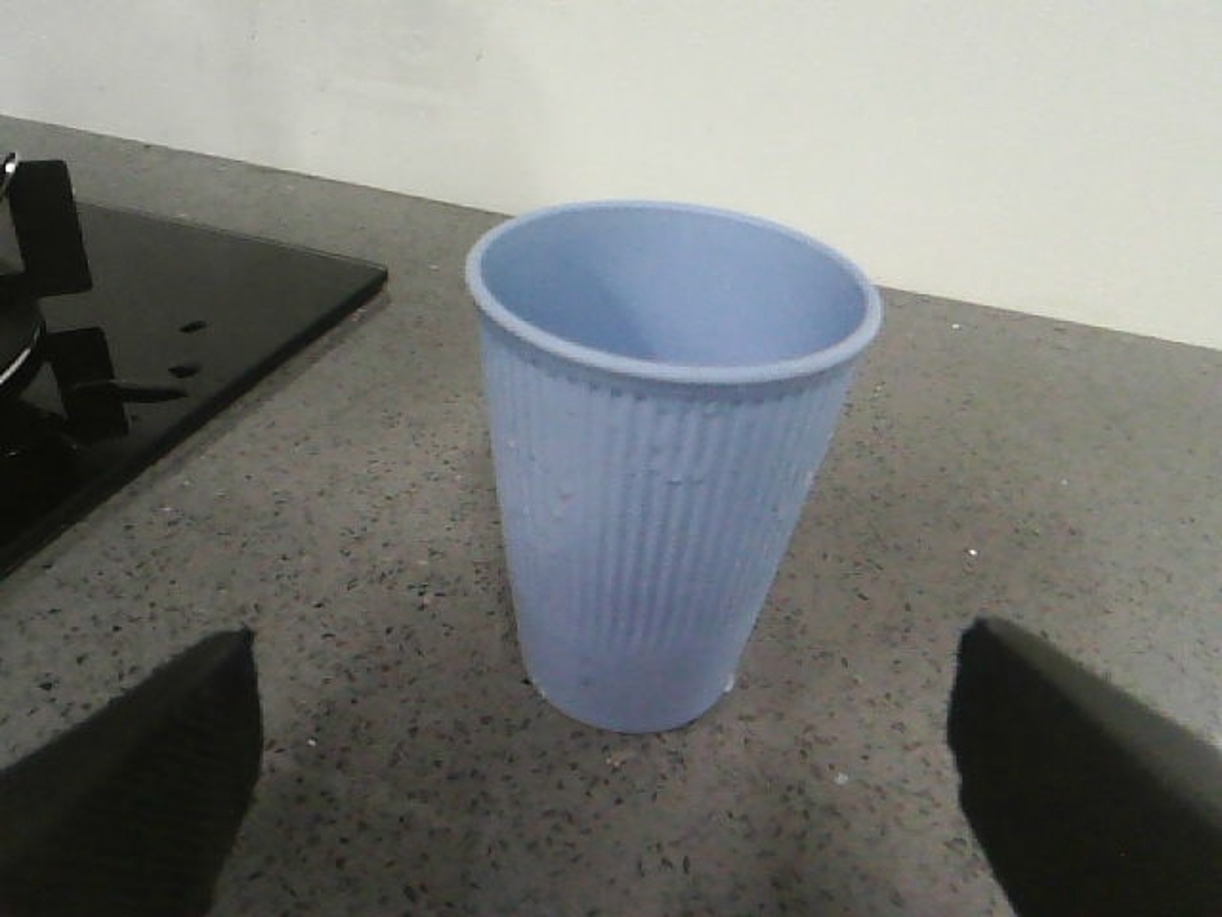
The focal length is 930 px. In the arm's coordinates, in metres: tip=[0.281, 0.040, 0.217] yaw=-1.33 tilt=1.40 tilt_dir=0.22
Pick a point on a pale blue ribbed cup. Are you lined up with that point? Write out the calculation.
Pale blue ribbed cup: at (673, 344)
Going straight down, the gripper lands: below the picture
Offset right in the picture ≈ 0.016 m
Offset up in the picture ≈ 0.118 m
Picture right, in the arm's axes = (cos(yaw), sin(yaw)) = (cos(-1.33), sin(-1.33)) = (0.238, -0.971)
Picture up, in the arm's axes = (-sin(yaw), cos(yaw)) = (0.971, 0.238)
Move = offset right × picture right + offset up × picture up = 0.016 × (0.238, -0.971) + 0.118 × (0.971, 0.238) = (0.118, 0.013) m
Target = tip + move = (0.281, 0.040) + (0.118, 0.013) = (0.399, 0.053) m
Length of the move = √(0.118² + 0.013²) = 0.119 m
Lined up (within 0.02 m)? 0.119 ≥ 0.02, so no
